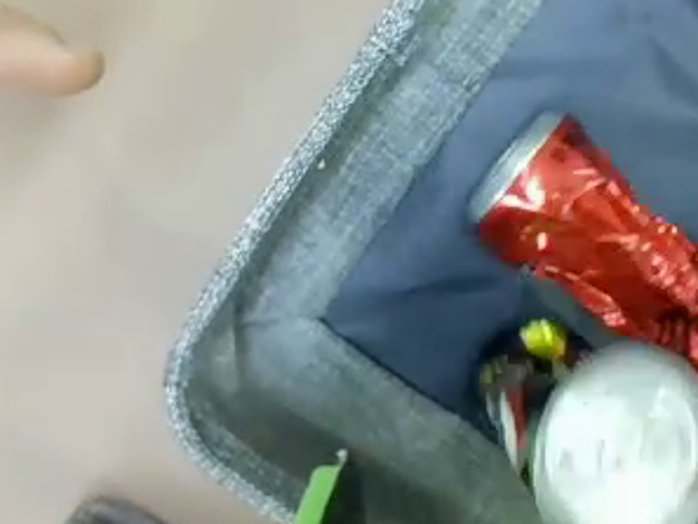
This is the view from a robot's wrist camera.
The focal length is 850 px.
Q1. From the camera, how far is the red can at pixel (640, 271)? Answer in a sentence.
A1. The depth of the red can at pixel (640, 271) is 286 millimetres.

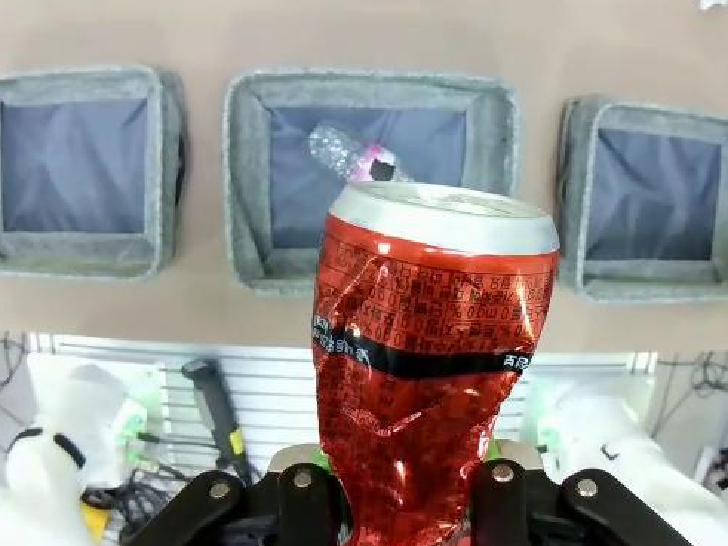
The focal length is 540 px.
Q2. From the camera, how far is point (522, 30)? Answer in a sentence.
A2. The depth of point (522, 30) is 549 millimetres.

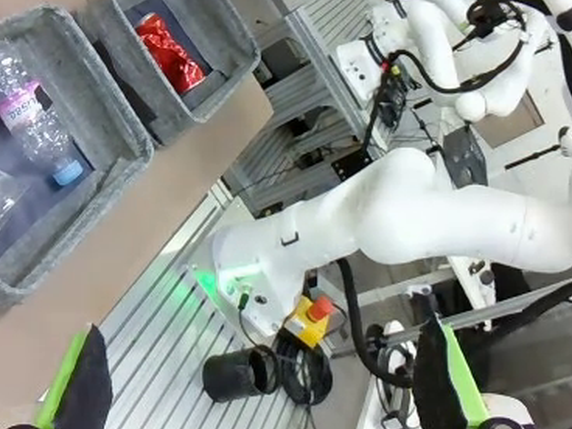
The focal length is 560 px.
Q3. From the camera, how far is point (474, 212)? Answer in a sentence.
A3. The depth of point (474, 212) is 758 millimetres.

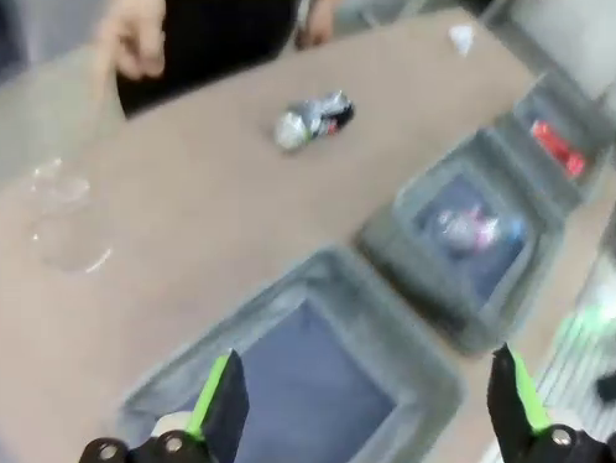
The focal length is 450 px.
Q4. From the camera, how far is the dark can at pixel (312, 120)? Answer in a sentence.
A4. The depth of the dark can at pixel (312, 120) is 574 millimetres.

